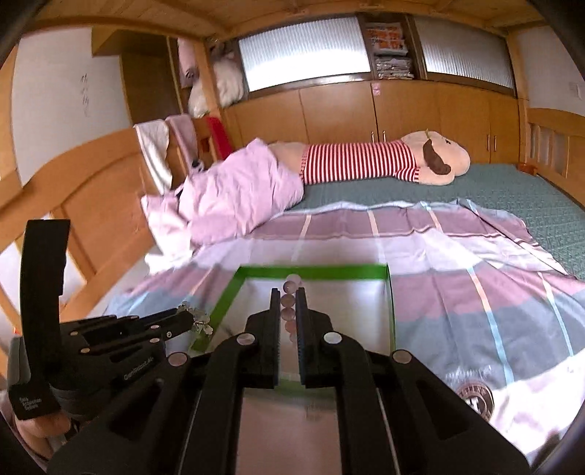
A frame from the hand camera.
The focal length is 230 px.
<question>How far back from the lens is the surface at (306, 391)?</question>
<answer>It's 24.8 cm away.</answer>
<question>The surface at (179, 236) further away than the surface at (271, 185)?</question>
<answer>no</answer>
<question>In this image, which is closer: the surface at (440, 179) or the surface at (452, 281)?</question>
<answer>The surface at (452, 281), I think.</answer>
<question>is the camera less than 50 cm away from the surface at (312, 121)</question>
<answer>no</answer>
